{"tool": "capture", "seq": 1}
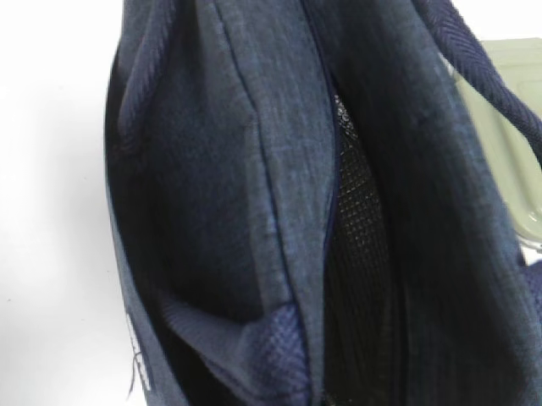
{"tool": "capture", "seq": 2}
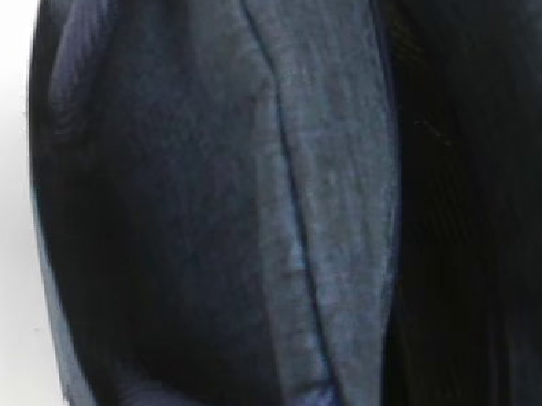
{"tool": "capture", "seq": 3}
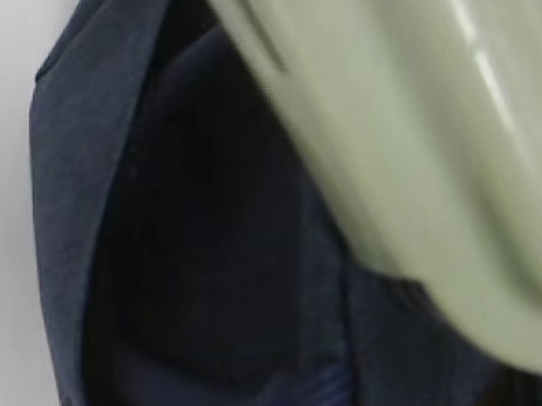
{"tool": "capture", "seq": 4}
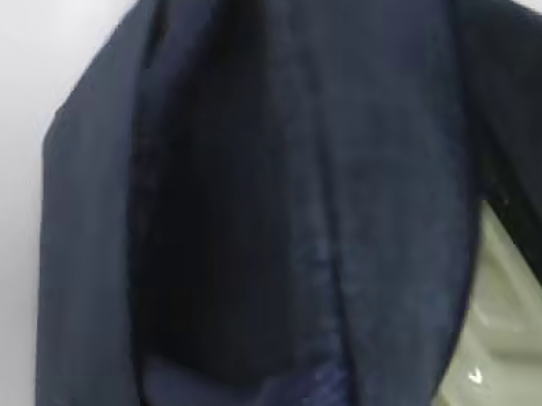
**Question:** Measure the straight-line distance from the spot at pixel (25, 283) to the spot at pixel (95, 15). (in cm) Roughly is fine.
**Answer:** 15 centimeters

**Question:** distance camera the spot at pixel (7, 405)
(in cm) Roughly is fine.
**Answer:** 32 centimeters

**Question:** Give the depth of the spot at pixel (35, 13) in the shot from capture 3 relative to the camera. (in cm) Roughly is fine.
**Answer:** 33 centimeters

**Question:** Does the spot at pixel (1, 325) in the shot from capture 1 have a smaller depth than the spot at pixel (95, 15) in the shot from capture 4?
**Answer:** Yes

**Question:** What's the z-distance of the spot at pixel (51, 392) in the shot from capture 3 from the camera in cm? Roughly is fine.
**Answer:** 31 centimeters

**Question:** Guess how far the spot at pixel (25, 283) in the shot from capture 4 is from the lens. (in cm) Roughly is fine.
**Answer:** 33 centimeters

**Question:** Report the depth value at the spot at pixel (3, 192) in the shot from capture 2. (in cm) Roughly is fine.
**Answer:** 32 centimeters

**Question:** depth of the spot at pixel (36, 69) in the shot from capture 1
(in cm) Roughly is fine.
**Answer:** 32 centimeters

